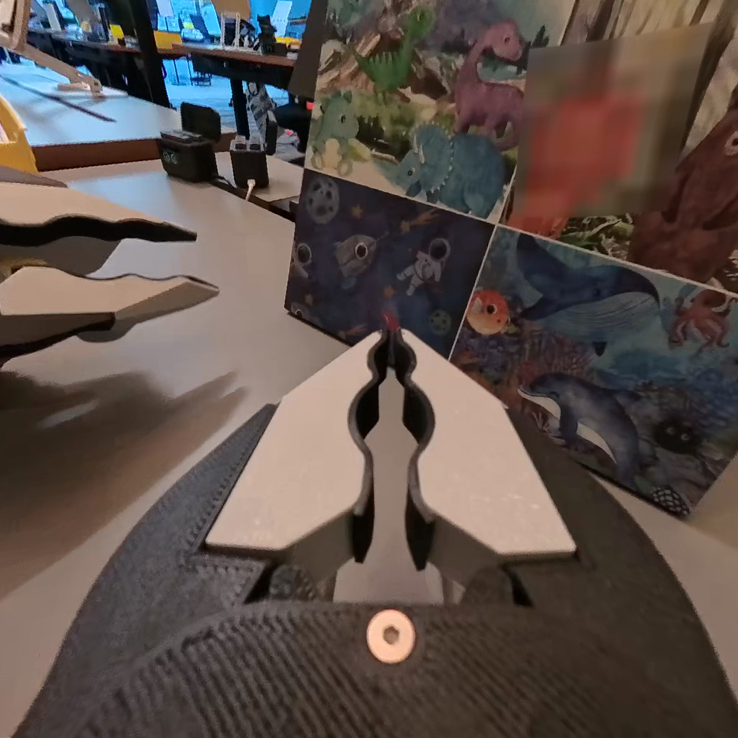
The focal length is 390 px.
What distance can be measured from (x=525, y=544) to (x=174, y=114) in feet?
3.635

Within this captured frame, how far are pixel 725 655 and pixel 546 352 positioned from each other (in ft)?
0.488

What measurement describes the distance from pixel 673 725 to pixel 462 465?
0.146ft

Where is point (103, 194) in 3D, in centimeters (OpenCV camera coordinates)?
(-33.5, -22.5, 52.4)

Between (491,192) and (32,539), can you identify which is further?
(491,192)

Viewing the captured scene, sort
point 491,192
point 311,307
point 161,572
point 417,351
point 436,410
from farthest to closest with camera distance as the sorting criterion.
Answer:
point 311,307, point 491,192, point 417,351, point 436,410, point 161,572

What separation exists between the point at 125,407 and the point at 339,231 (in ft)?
0.583

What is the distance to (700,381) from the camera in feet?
0.577

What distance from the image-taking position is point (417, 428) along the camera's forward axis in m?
0.107

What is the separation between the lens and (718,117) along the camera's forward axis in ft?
0.500

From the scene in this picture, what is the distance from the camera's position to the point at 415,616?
52 mm

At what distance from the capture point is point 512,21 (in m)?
0.188

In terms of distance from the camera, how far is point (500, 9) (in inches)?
7.48

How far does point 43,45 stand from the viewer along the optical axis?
404.2 cm

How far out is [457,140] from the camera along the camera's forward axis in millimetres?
218

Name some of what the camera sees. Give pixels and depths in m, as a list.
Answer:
- pale grey table [55,530]: 0.185 m
- upright rectangular jigsaw puzzle box [381,264]: 0.266 m

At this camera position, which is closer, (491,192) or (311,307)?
(491,192)

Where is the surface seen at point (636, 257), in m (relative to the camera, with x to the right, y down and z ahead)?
(0.132, -0.055, 0.181)
